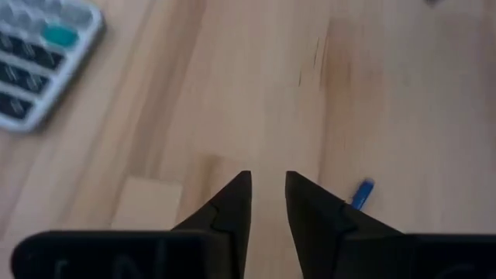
- Is the blue pen at [362, 194] on the gripper's line, within 0.05 meters?
- no
- Tell me how much farther the gripper must advance to line up with the calculator at [50, 28].
- 0.120 meters
- The calculator at [50, 28], left of the hand or right of it?
- left
